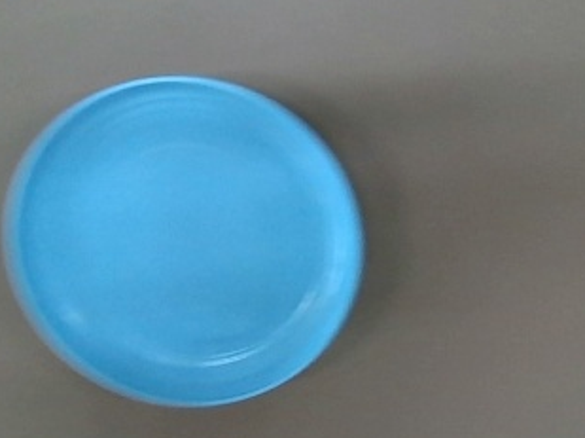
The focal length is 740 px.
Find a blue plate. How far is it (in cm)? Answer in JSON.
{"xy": [184, 234], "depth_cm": 42.9}
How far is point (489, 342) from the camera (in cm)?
47.1
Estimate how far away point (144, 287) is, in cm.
43.8
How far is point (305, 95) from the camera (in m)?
0.408
